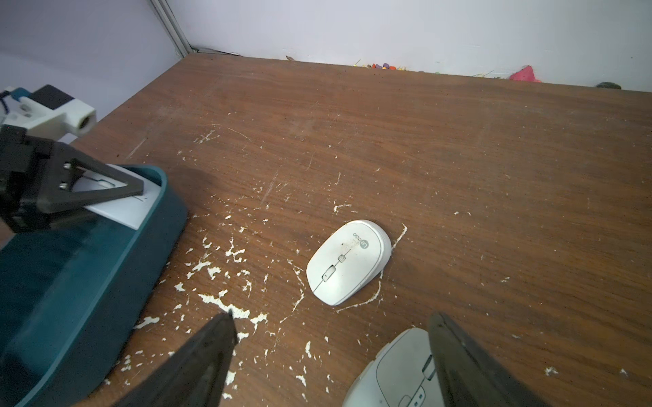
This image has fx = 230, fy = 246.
**Looking at the white mouse near (347, 262), how wide is it?**
Around 6.0 cm

**longest dimension the white mouse near (347, 262)**
Around 9.6 cm

**How far are the pale mouse near (123, 208) and the white mouse near (347, 262) from each other?**
Around 25.2 cm

